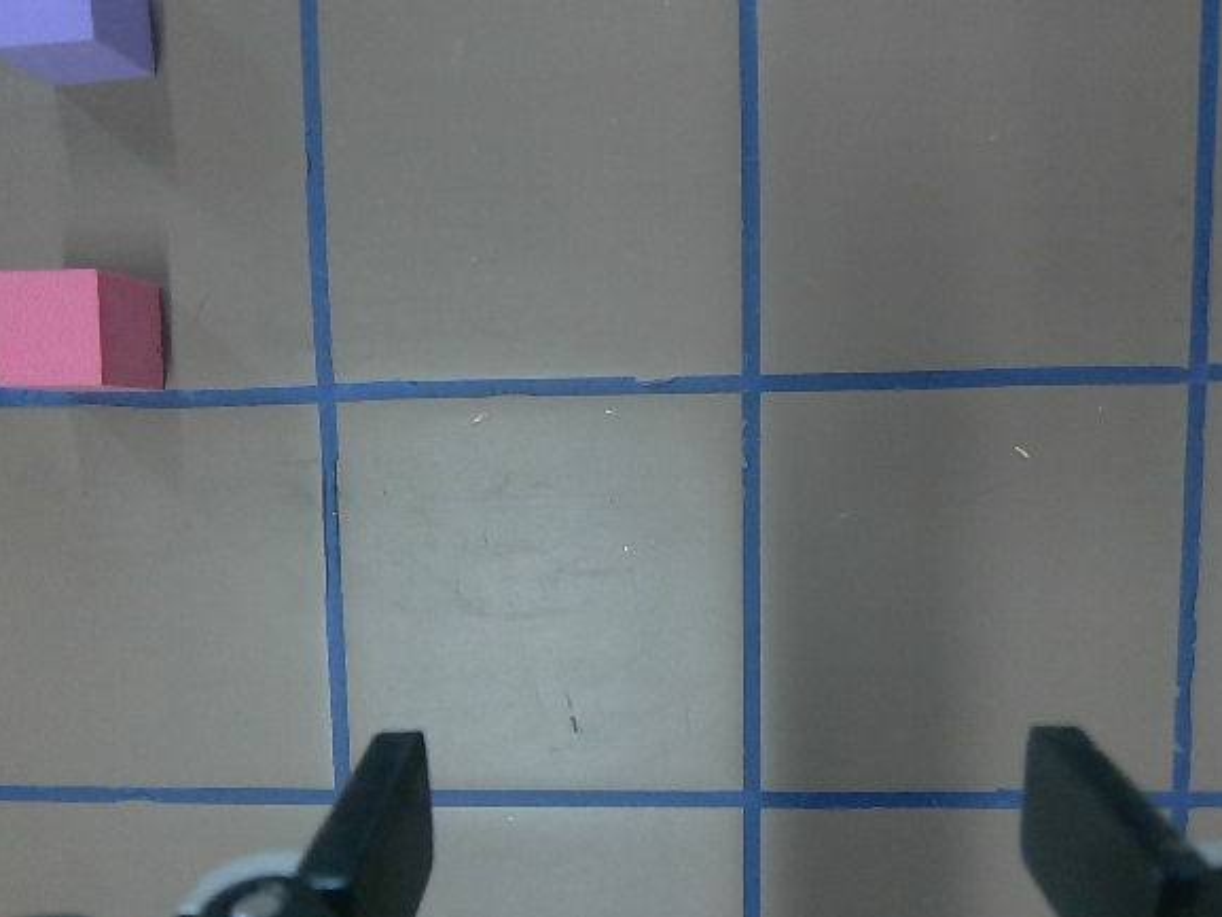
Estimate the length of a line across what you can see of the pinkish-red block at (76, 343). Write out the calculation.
True size ≈ 6.0 cm
Edge pixels: (76, 270), (76, 388)
Size in the image = 388 - 270 = 118 px
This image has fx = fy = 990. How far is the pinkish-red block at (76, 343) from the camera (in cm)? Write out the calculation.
Distance = focal length × true size / size in the image = 990 × 6.0 / 118 = 50.3 cm
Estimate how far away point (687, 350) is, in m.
0.548
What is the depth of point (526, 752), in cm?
57.5
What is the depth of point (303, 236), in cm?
55.4
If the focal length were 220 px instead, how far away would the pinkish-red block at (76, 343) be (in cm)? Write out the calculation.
Distance = focal length × true size / size in the image = 220 × 6.0 / 118 = 11.2 cm
